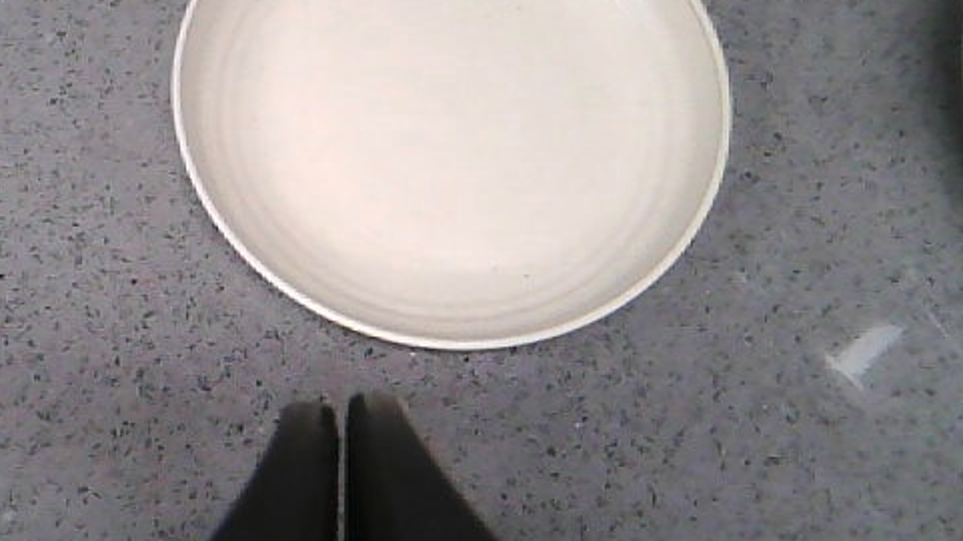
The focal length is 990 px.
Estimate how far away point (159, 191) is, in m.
0.361
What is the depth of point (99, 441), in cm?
32.7
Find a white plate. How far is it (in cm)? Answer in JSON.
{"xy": [451, 89], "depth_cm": 37.1}
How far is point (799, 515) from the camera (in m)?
0.323
